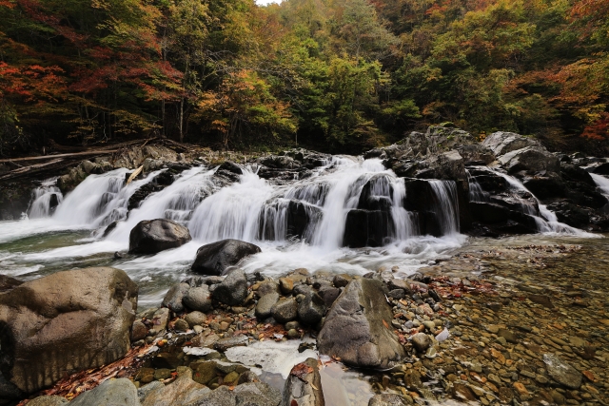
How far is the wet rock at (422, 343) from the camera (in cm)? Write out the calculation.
Endpoints: (415, 333), (427, 349)
True size ~ 21.2 cm
Size in pixels = sqrt((427 - 415)**2 + (349 - 333)**2) = 20 px
Focal length ~ 250 px
Depth = focal length * true size / size in pixels = 250 * 21.2 / 20 = 265.0 cm
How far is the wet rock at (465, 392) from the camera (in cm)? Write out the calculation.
Endpoints: (453, 388), (476, 398)
True size ~ 21.5 cm
Size in pixels = sqrt((476 - 453)**2 + (398 - 388)**2) = 25 px
Depth = focal length * true size / size in pixels = 250 * 21.5 / 25 = 215.0 cm
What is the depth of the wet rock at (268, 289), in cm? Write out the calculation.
Endpoints: (256, 291), (278, 284)
True size ~ 37.5 cm
Size in pixels = sqrt((278 - 256)**2 + (291 - 284)**2) = 23 px
Depth = focal length * true size / size in pixels = 250 * 37.5 / 23 = 407.6 cm
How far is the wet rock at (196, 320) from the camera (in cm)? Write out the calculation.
Endpoints: (183, 318), (206, 318)
True size ~ 31.9 cm
Size in pixels = 206 - 183 = 23 px
Depth = focal length * true size / size in pixels = 250 * 31.9 / 23 = 346.7 cm
